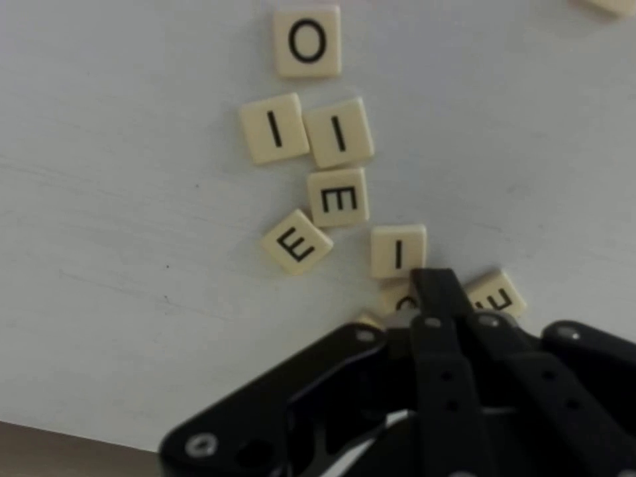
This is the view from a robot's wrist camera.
- Find a partly hidden tile and give the pixel.
- (394, 295)
